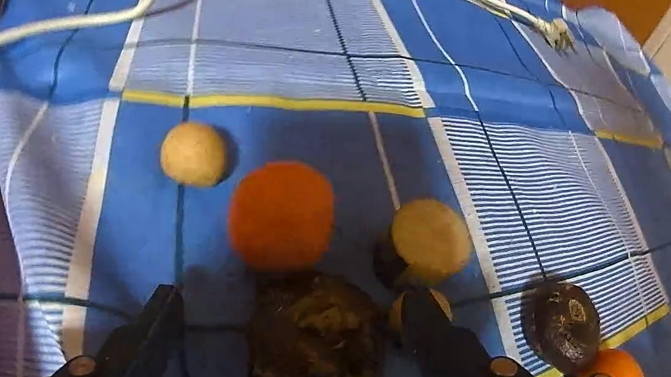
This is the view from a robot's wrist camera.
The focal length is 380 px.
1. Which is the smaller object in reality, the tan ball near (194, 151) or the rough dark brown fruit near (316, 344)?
tan ball
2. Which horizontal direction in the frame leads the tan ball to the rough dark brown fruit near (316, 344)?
right
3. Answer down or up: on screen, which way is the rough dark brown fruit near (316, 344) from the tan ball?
down
